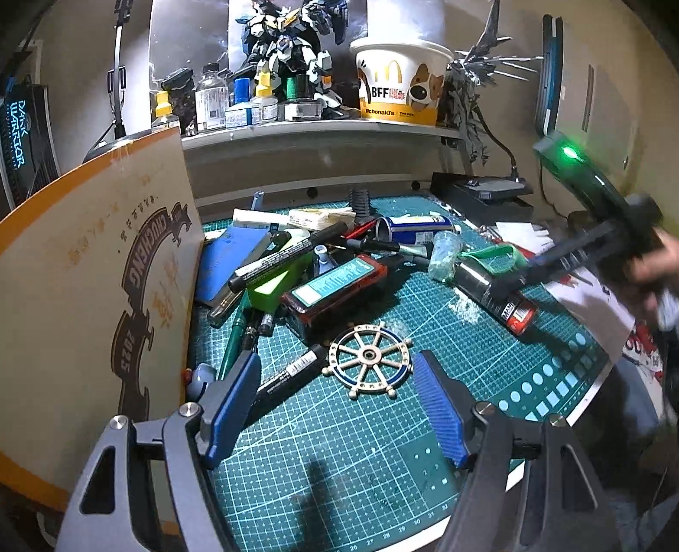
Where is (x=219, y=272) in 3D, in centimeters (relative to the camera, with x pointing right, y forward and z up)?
(-12.4, 25.8, 0.4)

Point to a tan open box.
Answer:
[79,291]

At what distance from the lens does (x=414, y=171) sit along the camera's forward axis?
53.7 centimetres

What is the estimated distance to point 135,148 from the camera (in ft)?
0.425

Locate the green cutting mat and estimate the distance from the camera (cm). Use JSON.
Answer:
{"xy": [339, 464], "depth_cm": 13.4}

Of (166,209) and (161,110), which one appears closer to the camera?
(166,209)

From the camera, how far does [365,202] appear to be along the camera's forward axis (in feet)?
1.261

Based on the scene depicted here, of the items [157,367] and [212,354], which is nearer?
[157,367]

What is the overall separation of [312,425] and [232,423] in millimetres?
94

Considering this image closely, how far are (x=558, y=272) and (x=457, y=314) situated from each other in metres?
0.113

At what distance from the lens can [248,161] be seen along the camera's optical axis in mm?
422

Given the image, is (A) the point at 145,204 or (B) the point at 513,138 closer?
(A) the point at 145,204

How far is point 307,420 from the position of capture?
0.159 meters

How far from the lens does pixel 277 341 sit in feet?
0.699

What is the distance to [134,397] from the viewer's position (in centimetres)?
8.8

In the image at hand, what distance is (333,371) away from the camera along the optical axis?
0.189 metres

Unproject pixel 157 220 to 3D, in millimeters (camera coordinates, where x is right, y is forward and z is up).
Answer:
(-138, 166, 43)

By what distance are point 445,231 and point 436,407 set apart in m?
0.264

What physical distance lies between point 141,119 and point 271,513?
58.1 cm

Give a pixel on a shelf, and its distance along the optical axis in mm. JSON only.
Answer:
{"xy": [317, 130], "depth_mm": 354}
